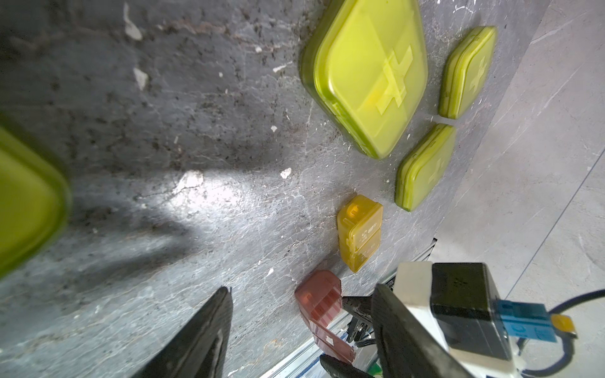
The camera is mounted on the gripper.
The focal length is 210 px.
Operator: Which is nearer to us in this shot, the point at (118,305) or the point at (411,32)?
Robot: The point at (118,305)
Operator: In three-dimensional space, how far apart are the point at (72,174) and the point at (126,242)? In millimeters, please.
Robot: Approximately 30 millimetres
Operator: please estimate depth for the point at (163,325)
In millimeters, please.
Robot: Approximately 108 millimetres
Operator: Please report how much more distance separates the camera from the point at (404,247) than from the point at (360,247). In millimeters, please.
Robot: Approximately 211 millimetres
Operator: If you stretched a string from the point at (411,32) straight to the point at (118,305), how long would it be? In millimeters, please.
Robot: Approximately 186 millimetres
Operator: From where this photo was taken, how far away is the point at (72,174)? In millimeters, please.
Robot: Approximately 65 millimetres
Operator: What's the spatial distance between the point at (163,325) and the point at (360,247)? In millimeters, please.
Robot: Approximately 139 millimetres
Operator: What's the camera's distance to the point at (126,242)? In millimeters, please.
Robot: Approximately 82 millimetres
